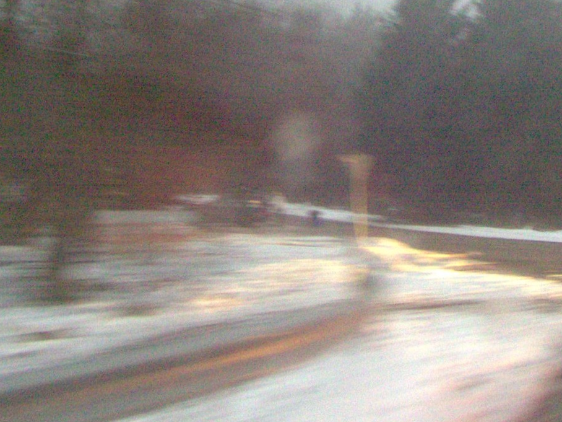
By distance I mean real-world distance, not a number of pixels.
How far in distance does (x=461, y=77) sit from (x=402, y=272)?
91.6 ft

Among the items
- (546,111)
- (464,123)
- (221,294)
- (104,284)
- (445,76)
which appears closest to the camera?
(221,294)

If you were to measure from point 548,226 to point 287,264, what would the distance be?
2381 centimetres

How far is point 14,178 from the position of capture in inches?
335

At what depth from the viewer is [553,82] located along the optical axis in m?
36.7

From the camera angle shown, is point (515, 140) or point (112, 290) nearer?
point (112, 290)

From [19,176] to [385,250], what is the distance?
32.7ft

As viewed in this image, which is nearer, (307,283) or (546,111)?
(307,283)

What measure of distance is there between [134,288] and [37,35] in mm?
3896

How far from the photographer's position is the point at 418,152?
36657 mm

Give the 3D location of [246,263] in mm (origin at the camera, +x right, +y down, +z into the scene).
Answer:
(-658, 983, 12145)

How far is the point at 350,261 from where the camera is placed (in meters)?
12.4

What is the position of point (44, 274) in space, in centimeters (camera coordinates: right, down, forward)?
(-295, 77, 799)

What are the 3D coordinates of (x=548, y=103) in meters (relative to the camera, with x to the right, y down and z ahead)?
(16.17, -6.26, 35.95)

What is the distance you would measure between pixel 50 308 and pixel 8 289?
51.2 inches

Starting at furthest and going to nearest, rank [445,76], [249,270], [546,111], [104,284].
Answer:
1. [546,111]
2. [445,76]
3. [249,270]
4. [104,284]

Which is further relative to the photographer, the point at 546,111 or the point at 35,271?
the point at 546,111

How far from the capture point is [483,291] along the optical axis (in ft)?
31.3

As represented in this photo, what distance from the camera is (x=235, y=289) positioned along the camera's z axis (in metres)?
9.39

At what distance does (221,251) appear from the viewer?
49.5 ft

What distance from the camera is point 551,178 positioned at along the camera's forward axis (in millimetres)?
37777

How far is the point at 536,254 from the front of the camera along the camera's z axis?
16.1 metres

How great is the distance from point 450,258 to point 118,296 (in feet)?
30.5
